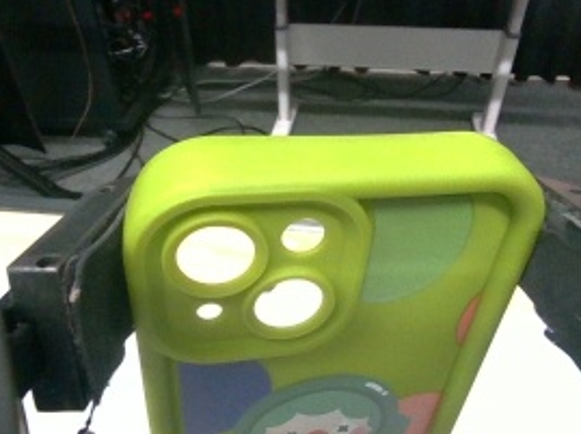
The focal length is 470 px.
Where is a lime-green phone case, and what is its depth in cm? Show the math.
Position in the image: (327, 251)
Opposite edges: (131, 289), (517, 282)
Span in pixels = √((517 − 131)² + (289 − 282)²) = 386 px
Real span ≈ 6.8 cm
Distance = focal length × real span ÷ span in pixels = 470 × 6.8 ÷ 386 = 8.3 cm
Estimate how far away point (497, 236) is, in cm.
8.2
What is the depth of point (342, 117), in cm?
186.5
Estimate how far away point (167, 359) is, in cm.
8.4
